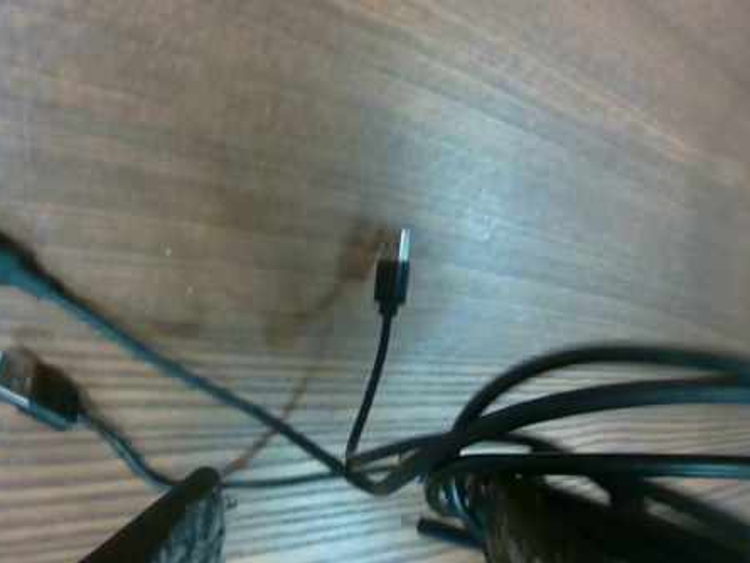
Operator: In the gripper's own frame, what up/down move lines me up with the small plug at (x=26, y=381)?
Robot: 2 cm down
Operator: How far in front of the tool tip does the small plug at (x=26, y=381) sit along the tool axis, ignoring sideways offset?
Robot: 7 cm
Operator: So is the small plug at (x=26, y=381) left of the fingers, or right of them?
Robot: left
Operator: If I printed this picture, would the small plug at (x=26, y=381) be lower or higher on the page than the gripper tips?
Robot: higher
